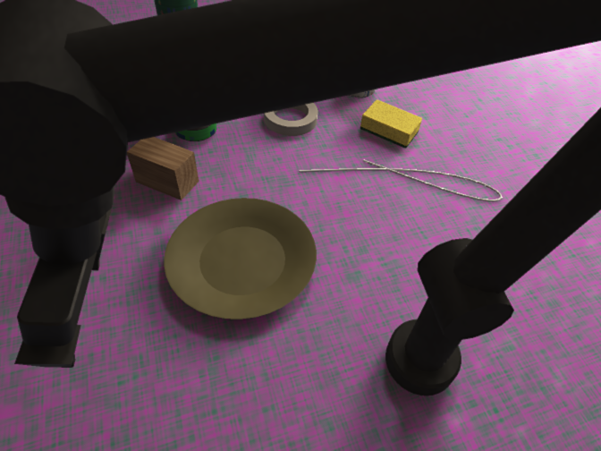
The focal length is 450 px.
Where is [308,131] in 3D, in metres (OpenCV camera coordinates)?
(0.019, -0.199, 0.957)

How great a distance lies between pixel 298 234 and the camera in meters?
0.760

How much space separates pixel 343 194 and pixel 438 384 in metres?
0.389

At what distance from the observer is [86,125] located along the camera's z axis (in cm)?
22.3

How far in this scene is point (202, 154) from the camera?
2.946 feet

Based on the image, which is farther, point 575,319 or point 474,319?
point 575,319

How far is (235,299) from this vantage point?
0.686 meters

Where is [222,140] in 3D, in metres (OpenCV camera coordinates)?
(-0.156, -0.172, 0.928)

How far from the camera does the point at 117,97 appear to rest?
0.751 ft

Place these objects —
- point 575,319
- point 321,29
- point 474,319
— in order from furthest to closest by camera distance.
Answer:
point 575,319
point 474,319
point 321,29

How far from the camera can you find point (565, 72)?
1189 millimetres

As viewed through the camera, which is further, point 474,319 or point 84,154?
point 474,319

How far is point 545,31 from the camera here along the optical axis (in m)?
0.228

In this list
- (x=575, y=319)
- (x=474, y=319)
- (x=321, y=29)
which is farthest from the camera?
(x=575, y=319)

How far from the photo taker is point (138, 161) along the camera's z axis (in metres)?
0.790

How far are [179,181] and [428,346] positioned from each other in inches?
19.28

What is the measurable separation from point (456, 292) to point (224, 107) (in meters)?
0.319

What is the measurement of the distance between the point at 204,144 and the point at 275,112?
0.180 metres

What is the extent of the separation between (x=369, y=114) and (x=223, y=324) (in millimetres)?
541

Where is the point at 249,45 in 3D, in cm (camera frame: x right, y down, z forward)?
(-2.5, -8.8, 22.2)

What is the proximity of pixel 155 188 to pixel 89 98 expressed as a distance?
0.628 m

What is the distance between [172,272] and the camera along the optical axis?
0.697 m
